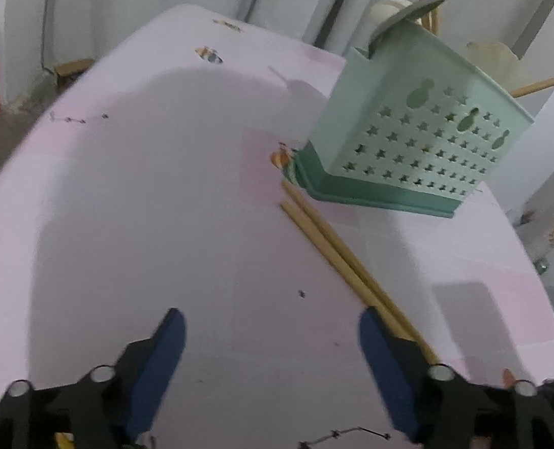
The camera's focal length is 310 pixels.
| the point at x=523, y=156 vs the point at x=264, y=126 depth delta | 86.3 centimeters. |
| camera-to-point at x=367, y=63 distance | 17.0 centimeters. |
| the point at x=481, y=405 to the point at x=76, y=6 straight line | 139.7 centimeters. |
| farther from viewpoint the point at x=481, y=405 vs the point at x=270, y=96 | The point at x=270, y=96. |
| camera proximity the point at x=143, y=134 vs the point at x=76, y=6 | The point at x=143, y=134. |
| the point at x=270, y=96 to the point at x=523, y=156 straight line | 146.5 centimeters. |
| distance between the point at x=264, y=126 and the point at x=143, y=134 | 11.1 centimeters. |
